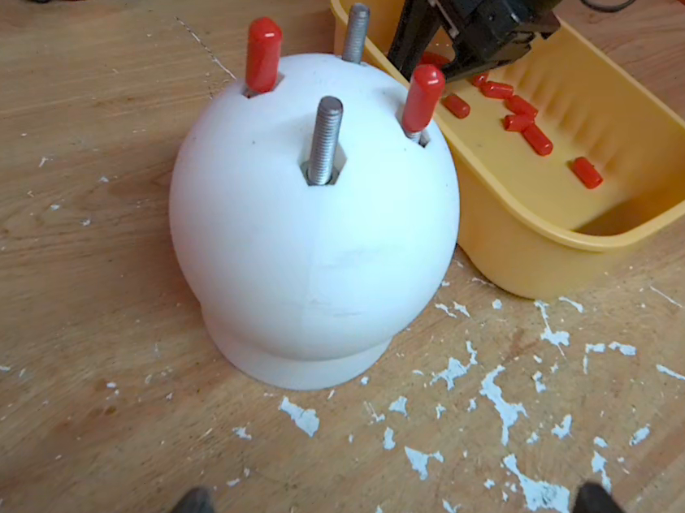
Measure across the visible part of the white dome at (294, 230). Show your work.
Actual span ≈ 10.6 cm
Opposite edges: (192, 288), (447, 145)
Apparent span = sqrt((447 - 192)^2 + (288 - 145)^2) = 292 px
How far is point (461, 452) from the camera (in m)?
0.241
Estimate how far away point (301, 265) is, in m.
0.178
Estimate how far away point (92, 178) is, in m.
0.287
